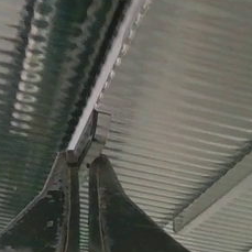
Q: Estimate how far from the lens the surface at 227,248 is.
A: 20.9 cm
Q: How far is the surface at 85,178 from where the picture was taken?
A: 12.3 cm
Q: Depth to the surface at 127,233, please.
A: 8.6 cm
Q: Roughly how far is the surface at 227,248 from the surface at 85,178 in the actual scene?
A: 10.8 cm
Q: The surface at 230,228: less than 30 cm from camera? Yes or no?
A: yes
